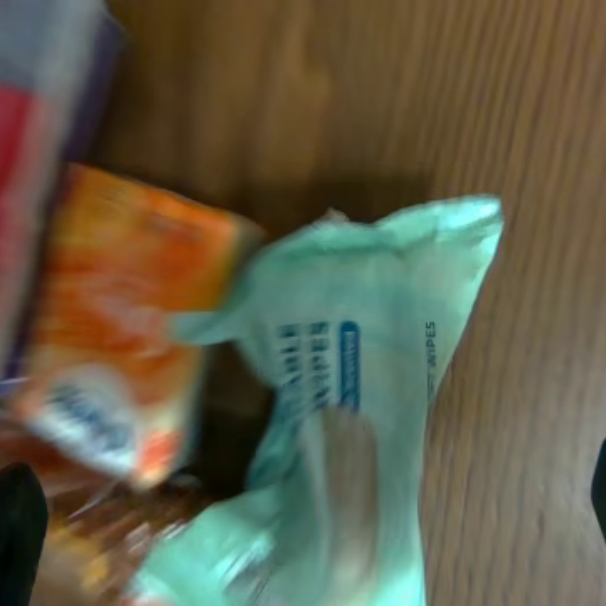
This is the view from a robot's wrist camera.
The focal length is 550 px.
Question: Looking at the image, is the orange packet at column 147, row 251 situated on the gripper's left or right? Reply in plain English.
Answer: Relative to the end effector, the orange packet at column 147, row 251 falls on the left.

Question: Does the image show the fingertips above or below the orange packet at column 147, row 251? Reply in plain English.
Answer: In the image, the fingertips are below the orange packet at column 147, row 251.

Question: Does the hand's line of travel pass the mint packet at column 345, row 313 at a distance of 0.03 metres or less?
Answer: yes

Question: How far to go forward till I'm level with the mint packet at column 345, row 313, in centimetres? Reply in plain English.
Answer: Along the gripper's pointing direction, the mint packet at column 345, row 313 lies ahead of the fingertips by 4.8 centimetres.

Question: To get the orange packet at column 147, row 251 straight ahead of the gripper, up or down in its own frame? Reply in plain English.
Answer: In the gripper's own frame, pointing straight at the orange packet at column 147, row 251 requires the gripper to move up.

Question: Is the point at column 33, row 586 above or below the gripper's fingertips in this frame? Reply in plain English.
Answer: The point at column 33, row 586 appears below the gripper's fingertips in the frame.

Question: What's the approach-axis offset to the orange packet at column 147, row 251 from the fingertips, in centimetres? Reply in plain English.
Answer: The remaining forward travel before the fingers are even with the orange packet at column 147, row 251 is 6.4 centimetres.

